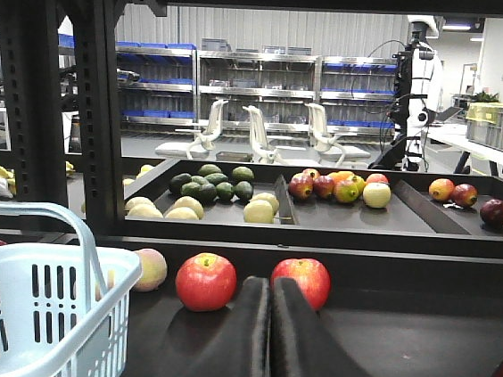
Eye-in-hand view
Tell me the sideways offset of the handle at (1, 208) relative to the end effector. Use centimeters. 23.7 cm to the left, more or less.
Determine the axial distance between the fingertips and the handle at (1, 208). Use centimeters. Around 27.1 cm forward.
